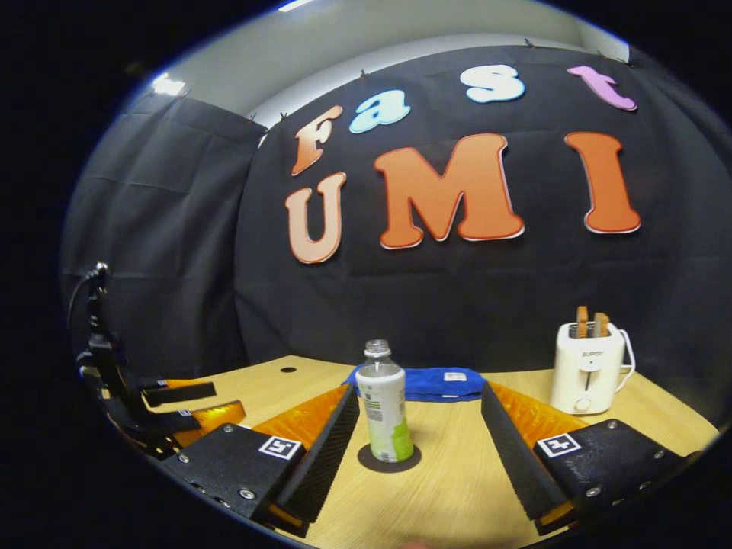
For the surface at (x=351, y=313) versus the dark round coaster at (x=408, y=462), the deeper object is the surface at (x=351, y=313).
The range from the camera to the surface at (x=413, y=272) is 59 cm.
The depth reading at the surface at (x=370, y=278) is 66 cm.
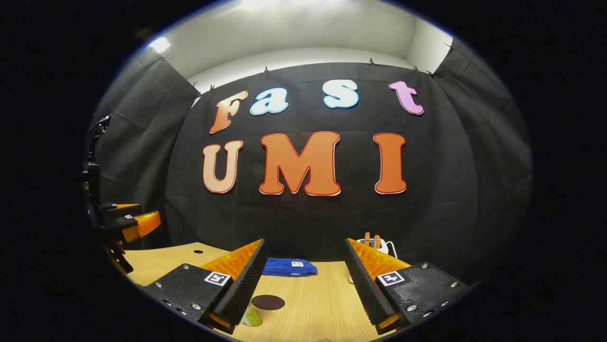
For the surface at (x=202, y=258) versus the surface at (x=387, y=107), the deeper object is the surface at (x=387, y=107).
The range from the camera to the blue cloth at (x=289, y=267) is 51 cm.
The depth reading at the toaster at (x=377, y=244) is 46 cm.
